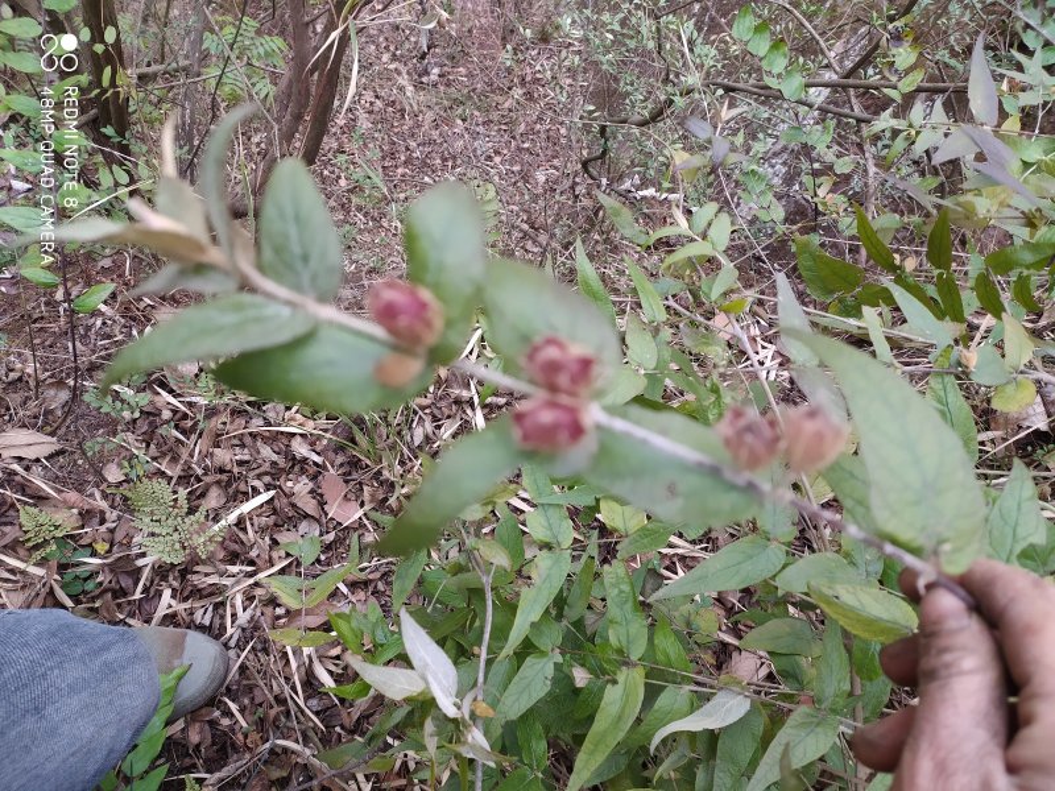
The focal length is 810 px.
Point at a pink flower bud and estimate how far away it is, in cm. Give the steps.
Location: (406, 313)
Edge pixels: (371, 289), (438, 335)
Apparent span = √((438 - 371)² + (335 - 289)²) = 81 px
Real span ≈ 2.2 cm
Depth = focal length × real span / apparent span = 810 × 2.2 / 81 = 22.0 cm
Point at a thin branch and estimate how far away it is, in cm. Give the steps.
Location: (629, 430)
Edge pixels: (239, 272), (972, 599)
Apparent span = √((972 - 239)² + (599 - 272)²) = 803 px
Real span ≈ 22.0 cm
Depth = focal length × real span / apparent span = 810 × 22.0 / 803 = 22.2 cm
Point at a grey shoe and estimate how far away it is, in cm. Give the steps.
Location: (191, 655)
Edge pixels: (158, 626), (211, 696)
Apparent span = √((211 - 158)² + (696 - 626)²) = 88 px
Real span ≈ 8.8 cm
Depth = focal length × real span / apparent span = 810 × 8.8 / 88 = 81.0 cm
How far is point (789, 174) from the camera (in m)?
1.258
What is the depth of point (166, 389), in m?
0.986
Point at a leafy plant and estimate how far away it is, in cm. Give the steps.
Location: (169, 522)
Edge pixels: (131, 485), (207, 555)
Apparent span = √((207 - 131)² + (555 - 485)²) = 103 px
Real span ≈ 11.0 cm
Depth = focal length × real span / apparent span = 810 × 11.0 / 103 = 86.5 cm
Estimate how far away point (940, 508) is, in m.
0.247
